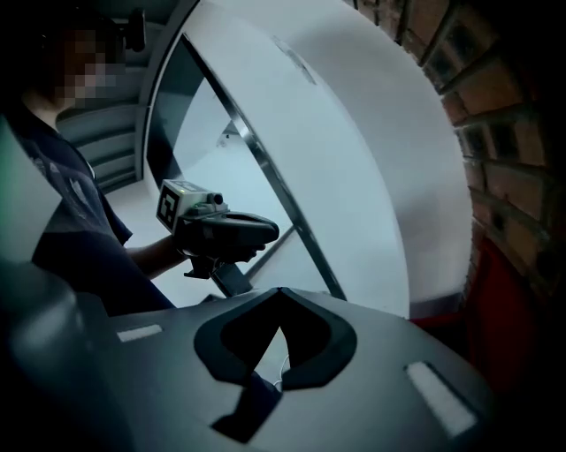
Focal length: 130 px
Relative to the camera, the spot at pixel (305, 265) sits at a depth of 192.0cm.
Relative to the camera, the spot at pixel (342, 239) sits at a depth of 51.2cm.
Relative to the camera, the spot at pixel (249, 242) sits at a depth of 16.5cm.
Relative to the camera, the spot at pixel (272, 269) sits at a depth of 234.3cm.
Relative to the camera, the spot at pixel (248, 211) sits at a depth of 293.4cm.
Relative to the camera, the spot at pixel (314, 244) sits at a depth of 58.8cm.
